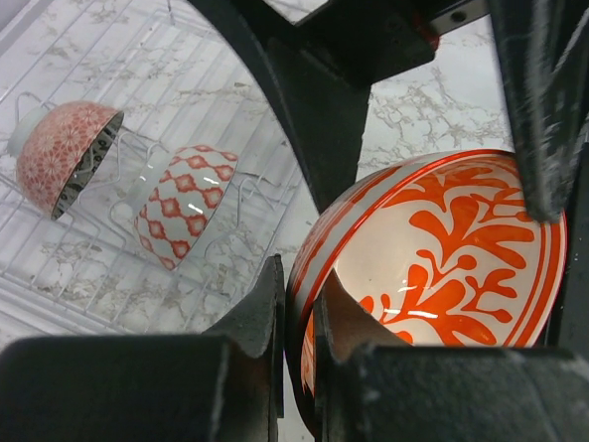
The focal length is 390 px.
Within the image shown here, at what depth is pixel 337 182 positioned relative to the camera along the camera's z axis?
0.179m

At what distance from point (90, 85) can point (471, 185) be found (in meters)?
0.480

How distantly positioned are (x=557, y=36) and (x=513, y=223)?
0.078 metres

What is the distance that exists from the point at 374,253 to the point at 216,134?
0.332 metres

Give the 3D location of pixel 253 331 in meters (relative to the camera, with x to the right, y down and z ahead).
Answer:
(-0.008, 0.022, 0.080)

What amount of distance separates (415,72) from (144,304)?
1.386 ft

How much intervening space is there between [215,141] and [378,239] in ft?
1.074

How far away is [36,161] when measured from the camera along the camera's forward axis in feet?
0.999

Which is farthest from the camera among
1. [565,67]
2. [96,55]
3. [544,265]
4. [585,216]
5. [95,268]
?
[96,55]

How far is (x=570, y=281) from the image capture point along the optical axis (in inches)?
15.58

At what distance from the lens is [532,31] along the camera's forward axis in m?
0.090

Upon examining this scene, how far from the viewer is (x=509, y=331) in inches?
6.35

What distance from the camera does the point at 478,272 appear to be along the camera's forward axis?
0.555 ft

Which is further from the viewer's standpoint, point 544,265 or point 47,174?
point 47,174

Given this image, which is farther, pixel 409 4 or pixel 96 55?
pixel 96 55

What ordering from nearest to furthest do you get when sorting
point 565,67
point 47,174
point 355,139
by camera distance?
point 565,67
point 355,139
point 47,174

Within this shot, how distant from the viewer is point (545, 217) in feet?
0.347

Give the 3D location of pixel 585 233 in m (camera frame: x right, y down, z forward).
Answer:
(0.321, 0.014, 0.415)

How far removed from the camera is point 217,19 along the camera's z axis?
16.1 centimetres

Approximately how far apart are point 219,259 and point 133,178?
0.137 meters

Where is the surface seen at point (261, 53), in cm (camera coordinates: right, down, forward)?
(-1.4, -7.0, 16.1)

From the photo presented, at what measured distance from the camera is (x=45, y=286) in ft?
1.271

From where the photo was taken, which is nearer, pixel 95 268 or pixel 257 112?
pixel 95 268
